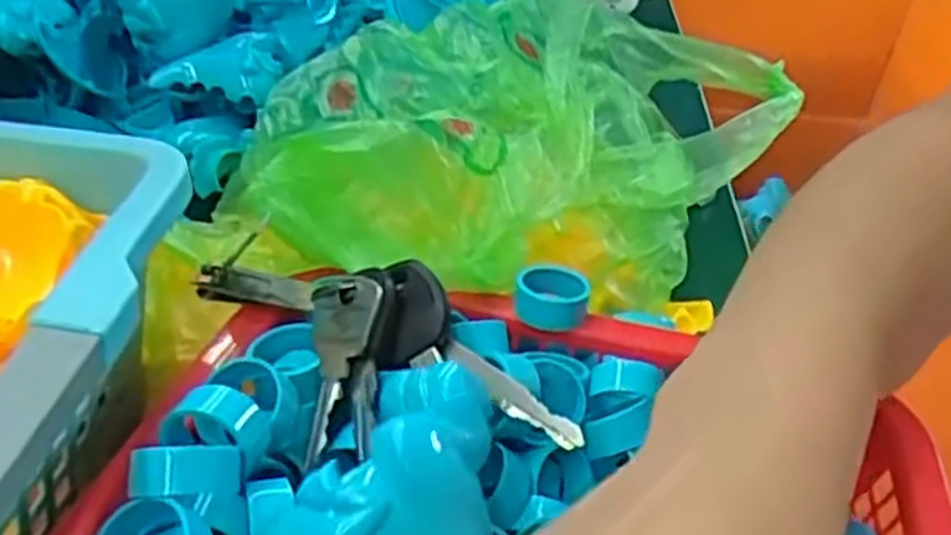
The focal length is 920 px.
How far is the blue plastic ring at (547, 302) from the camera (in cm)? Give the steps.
Edges: (512, 295), (591, 295)
Real size ≈ 2.6 cm
Size in the image = 591 − 512 = 79 px
Distance = focal length × real size / size in the image = 920 × 2.6 / 79 = 30.3 cm
